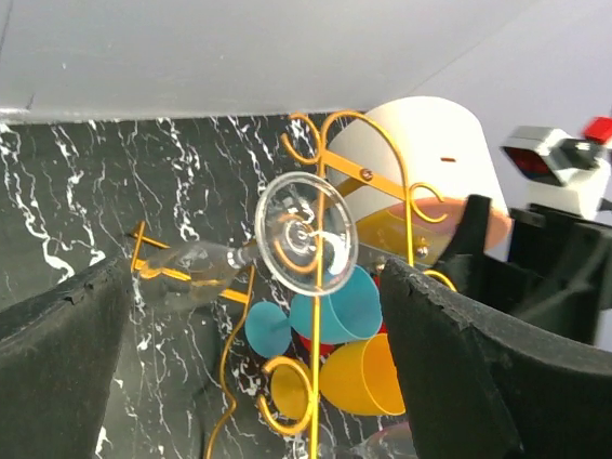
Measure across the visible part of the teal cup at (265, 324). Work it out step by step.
Physical size ≈ 7.3 cm
Endpoints: (259, 302), (275, 357)
Size in pixels = √((275 − 259)² + (357 − 302)²) = 57 px
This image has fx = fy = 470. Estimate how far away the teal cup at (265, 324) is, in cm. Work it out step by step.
Depth = focal length × physical size ÷ size in pixels = 470 × 7.3 ÷ 57 = 60.2 cm
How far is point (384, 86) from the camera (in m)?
0.914
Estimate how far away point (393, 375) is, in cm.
49.2
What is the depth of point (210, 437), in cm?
52.7
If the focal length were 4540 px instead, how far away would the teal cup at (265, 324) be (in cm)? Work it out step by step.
Depth = focal length × physical size ÷ size in pixels = 4540 × 7.3 ÷ 57 = 581.4 cm
